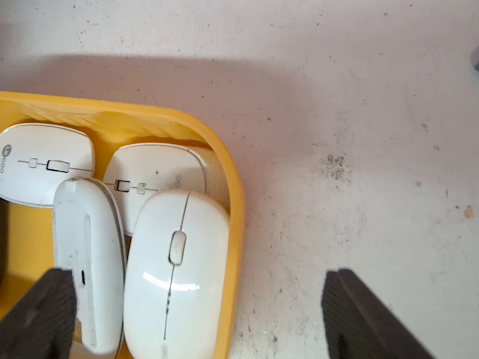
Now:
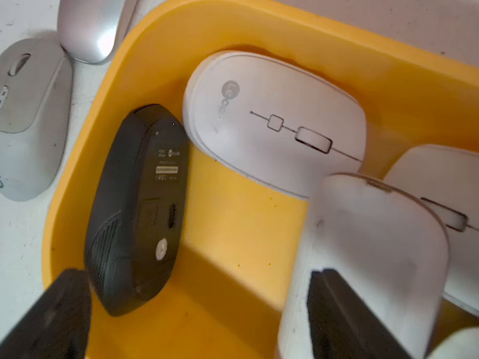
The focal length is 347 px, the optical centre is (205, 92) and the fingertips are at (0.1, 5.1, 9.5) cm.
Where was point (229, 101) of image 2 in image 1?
[6, 158]
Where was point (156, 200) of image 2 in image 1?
out of view
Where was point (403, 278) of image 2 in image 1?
[87, 228]
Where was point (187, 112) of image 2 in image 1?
out of view
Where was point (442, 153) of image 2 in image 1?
[127, 149]
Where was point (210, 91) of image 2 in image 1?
out of view
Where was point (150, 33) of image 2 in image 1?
out of view
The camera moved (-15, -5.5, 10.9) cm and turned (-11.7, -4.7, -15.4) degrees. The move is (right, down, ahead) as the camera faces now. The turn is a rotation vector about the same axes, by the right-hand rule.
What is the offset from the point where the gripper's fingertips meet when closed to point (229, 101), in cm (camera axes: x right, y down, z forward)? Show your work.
Match in image 1: (6, 158)
Lens distortion: small
With the camera's turn undone = (6, 158) rotated by (11.7, 4.7, 15.4) degrees = (42, 37)
Parallax in x = 42 - 229 = -187 px
Pixels from centre = 42 - 205 = -163 px
Depth = (focal length * move right - pixels from centre * move ahead) / parallax = (347 * (-15) - (-163) * 10.9) / (-187) = (-5205 - (-1776.7)) / (-187) = -3428.3 / (-187) = 18.3 cm
Right of the camera = (x - centre x) * depth / focal length = (229 - 205) * 18.3 / 347 = 1.3 cm
Down from the camera = (y - centre y) * depth / focal length = (101 - 92) * 18.3 / 347 = 0.5 cm
Offset = (right, down, depth) - fingertips = (1.3, 0.5, 18.3) - (0.1, 5.1, 9.5) = (1.2, -4.6, 8.8) cm
Would the fingertips close on that exact spot? no
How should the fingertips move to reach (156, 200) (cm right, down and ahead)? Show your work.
Match in image 1: out of view, so can't triangulate
Depth by eye ~ 18.2 cm
Right of the camera ~ -2.6 cm
Down from the camera ~ 5.3 cm
Offset = (right, down, depth) - fingertips = (-2.6, 5.3, 18.2) - (0.1, 5.1, 9.5) = (-2.7, 0.2, 8.7) cm
Would the fingertips close on that exact spot? no
